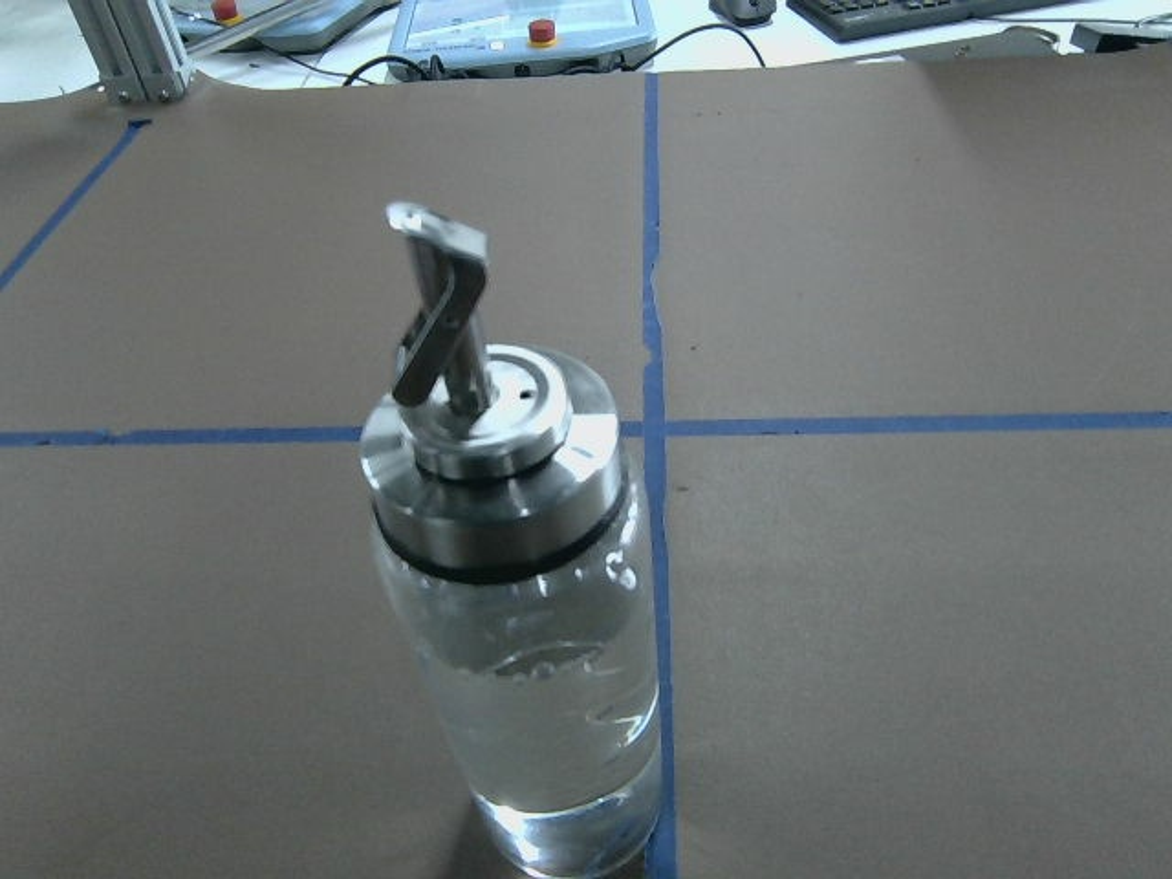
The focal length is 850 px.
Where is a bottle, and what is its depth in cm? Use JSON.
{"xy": [506, 489], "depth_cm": 15.4}
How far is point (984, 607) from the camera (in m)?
0.318
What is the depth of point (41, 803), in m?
0.285
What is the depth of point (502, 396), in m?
0.161
